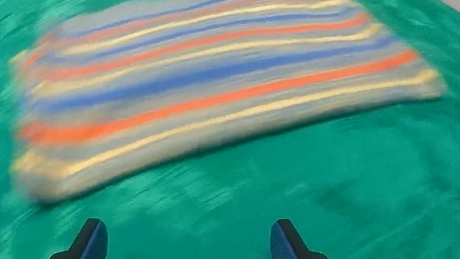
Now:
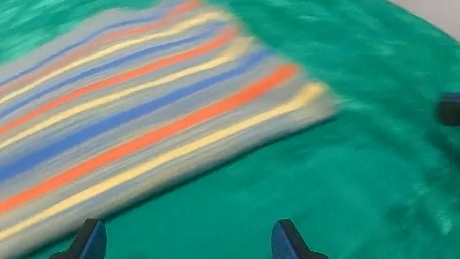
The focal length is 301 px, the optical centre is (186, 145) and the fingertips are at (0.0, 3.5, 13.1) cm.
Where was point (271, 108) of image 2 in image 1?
[399, 79]
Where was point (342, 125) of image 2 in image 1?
[445, 106]
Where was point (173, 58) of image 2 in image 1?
[321, 25]
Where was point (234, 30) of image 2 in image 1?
[365, 16]
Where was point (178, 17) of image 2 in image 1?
out of view
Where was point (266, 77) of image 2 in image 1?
[396, 56]
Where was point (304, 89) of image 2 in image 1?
[423, 71]
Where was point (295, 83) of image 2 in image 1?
[417, 65]
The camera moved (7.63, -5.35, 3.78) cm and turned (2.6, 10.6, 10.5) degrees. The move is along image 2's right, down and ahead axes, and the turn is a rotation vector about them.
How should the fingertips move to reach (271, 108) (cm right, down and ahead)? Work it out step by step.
Same point in image 1: (399, 79)
Lens distortion: too large to triangulate
Depth ≈ 21.4 cm
Right of the camera ≈ 6.3 cm
Down from the camera ≈ -2.7 cm
From the fingertips = (right, down, depth) - fingertips = (6.3, -2.7, 21.4) - (0.0, 3.5, 13.1) = (6.3, -6.2, 8.3) cm
Between the fingers? no
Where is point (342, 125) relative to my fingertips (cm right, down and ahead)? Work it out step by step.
Same point in image 1: (445, 106)
Lens distortion: too large to triangulate
Depth ≈ 20.9 cm
Right of the camera ≈ 12.0 cm
Down from the camera ≈ -1.5 cm
From the fingertips = (right, down, depth) - fingertips = (12.0, -1.5, 20.9) - (0.0, 3.5, 13.1) = (12.0, -5.0, 7.8) cm
Between the fingers? no
